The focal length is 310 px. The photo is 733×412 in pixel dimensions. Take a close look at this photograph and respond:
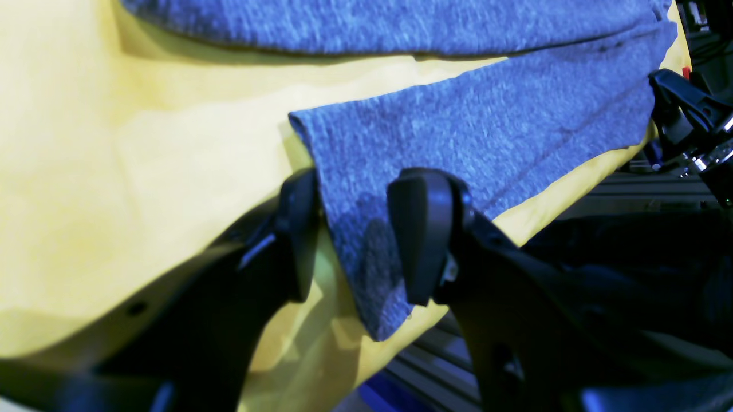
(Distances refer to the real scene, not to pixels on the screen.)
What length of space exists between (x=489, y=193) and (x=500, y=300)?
0.11 m

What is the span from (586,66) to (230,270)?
30.0 centimetres

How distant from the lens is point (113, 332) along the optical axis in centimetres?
5.2

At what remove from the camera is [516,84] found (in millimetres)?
199

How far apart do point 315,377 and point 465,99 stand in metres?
0.16

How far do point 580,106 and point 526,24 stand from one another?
85 millimetres

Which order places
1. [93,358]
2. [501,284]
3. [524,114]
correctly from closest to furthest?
[93,358]
[501,284]
[524,114]

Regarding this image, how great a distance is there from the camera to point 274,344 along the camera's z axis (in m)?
0.12

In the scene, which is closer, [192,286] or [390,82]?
[192,286]

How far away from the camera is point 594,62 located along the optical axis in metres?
0.26

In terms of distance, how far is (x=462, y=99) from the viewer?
0.17 metres

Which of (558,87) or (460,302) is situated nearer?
(460,302)

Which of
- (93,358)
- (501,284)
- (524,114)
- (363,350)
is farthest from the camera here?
(524,114)

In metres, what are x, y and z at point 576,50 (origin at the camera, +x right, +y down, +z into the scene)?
(0.158, -0.123, 0.238)

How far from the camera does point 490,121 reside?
0.18 metres

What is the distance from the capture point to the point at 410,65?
0.15 metres

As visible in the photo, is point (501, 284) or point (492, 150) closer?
point (501, 284)

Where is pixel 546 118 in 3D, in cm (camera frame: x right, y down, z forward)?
(12.0, -6.3, 21.4)

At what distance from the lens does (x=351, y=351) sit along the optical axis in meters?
0.14

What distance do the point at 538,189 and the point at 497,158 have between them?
43 mm

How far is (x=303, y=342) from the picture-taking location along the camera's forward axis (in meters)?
0.13

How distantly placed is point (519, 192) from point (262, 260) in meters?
0.17

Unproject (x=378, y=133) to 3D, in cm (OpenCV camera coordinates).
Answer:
(0.3, -3.5, 14.3)
